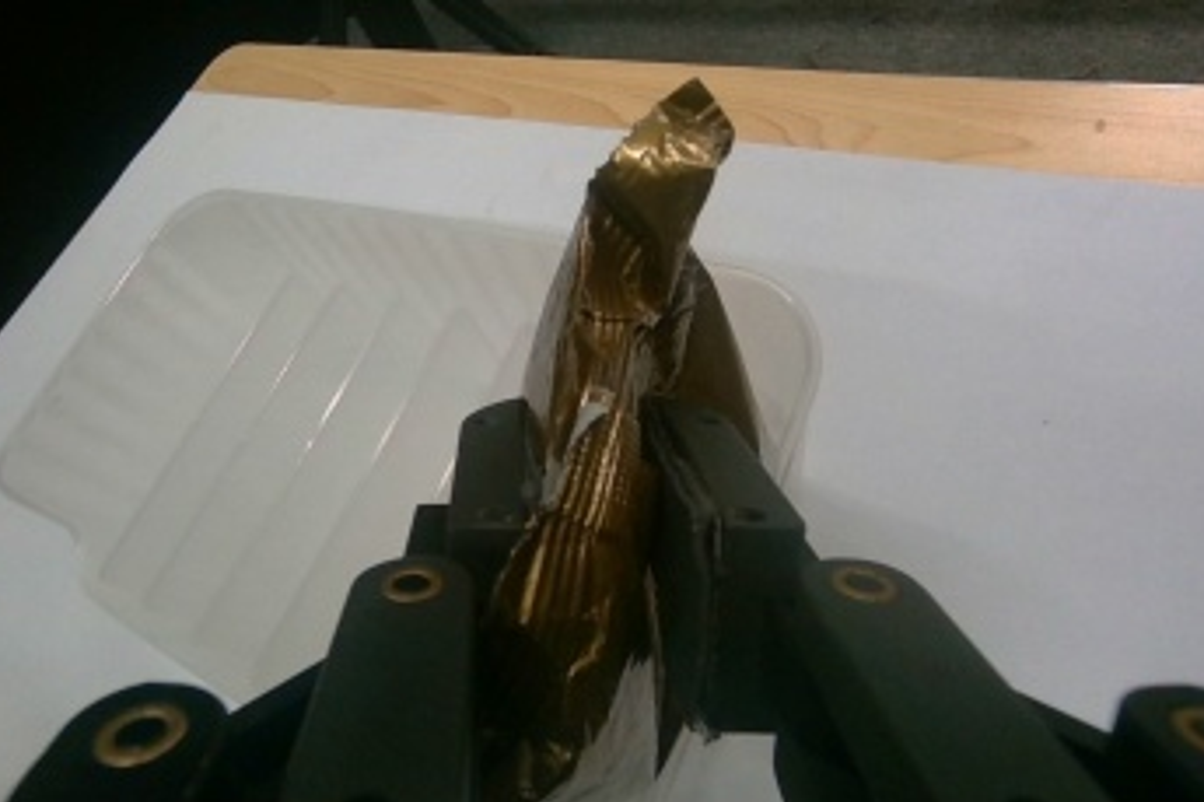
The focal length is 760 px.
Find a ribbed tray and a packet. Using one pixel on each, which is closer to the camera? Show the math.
Ribbed tray: pixel (239, 404), depth ≈ 27.3 cm
Packet: pixel (610, 422), depth ≈ 8.4 cm
Depths: 8.4 < 27.3
Closer: packet
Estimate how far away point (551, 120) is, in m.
0.39
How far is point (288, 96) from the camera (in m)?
0.48
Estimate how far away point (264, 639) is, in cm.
22.9
